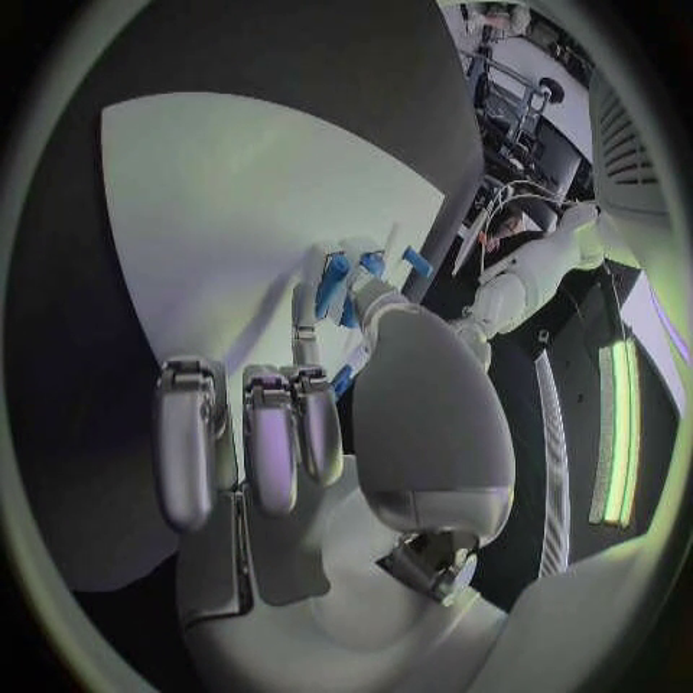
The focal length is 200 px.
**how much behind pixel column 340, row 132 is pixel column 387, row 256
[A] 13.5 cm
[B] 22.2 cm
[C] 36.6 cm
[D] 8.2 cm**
A

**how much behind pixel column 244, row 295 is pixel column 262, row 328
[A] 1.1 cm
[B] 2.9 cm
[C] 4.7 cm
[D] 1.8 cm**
B

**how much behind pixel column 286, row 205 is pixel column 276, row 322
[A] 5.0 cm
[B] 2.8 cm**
A

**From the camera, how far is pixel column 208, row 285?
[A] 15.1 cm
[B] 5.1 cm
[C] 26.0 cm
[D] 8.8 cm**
D

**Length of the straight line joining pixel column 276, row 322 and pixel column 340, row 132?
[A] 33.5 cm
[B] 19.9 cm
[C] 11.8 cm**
C

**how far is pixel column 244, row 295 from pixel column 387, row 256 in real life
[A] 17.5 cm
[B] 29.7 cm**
A

